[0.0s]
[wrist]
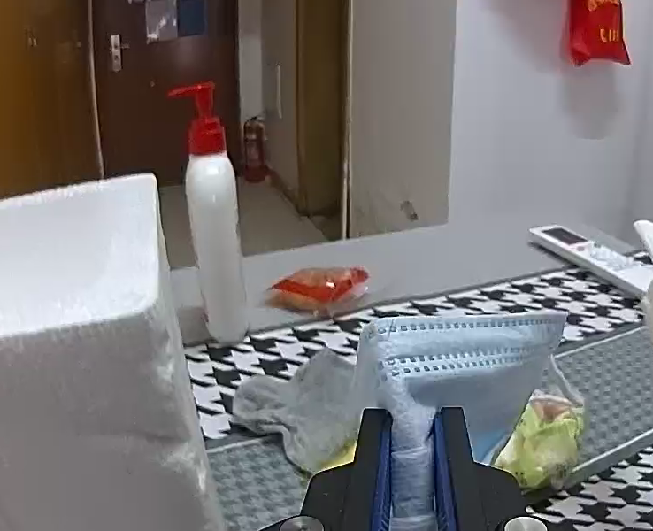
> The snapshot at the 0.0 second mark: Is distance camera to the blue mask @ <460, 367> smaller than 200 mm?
Yep
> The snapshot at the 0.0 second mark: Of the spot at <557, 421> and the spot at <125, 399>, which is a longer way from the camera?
spot at <557, 421>
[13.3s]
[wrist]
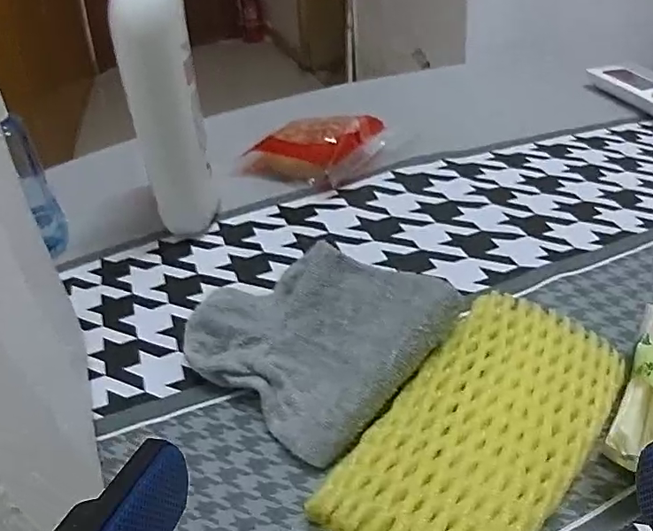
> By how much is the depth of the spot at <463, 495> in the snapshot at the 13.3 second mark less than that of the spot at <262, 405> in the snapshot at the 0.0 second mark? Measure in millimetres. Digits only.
198
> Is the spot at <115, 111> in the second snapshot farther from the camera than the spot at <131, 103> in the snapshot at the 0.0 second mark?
Nope
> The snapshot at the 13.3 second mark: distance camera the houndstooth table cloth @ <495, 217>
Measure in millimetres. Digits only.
283
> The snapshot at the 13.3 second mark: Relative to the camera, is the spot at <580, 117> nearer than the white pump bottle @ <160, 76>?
Nope
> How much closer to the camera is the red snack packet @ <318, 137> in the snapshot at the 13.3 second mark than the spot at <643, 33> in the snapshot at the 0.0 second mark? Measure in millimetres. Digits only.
1156
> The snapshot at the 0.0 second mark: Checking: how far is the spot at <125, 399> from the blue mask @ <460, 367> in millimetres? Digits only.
96
